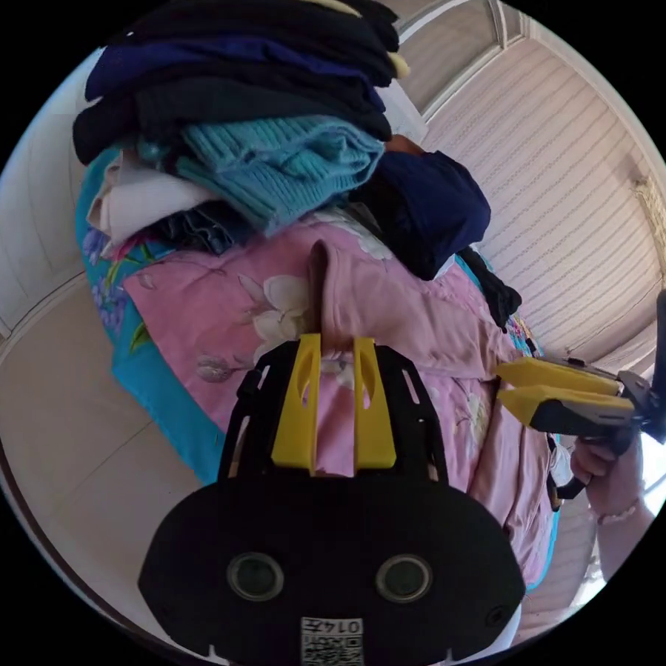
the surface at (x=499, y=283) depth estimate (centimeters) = 84.4
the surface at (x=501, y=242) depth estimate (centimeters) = 143.5
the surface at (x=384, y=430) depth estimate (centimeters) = 6.9
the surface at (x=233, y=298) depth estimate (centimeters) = 17.8
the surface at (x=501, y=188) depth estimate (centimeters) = 118.8
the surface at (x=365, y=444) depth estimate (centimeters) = 6.5
